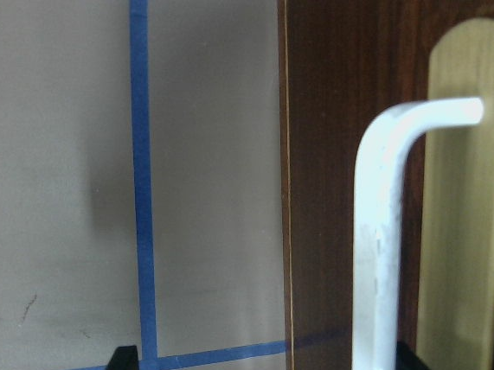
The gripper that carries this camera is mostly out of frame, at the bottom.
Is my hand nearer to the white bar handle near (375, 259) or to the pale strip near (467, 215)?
white bar handle
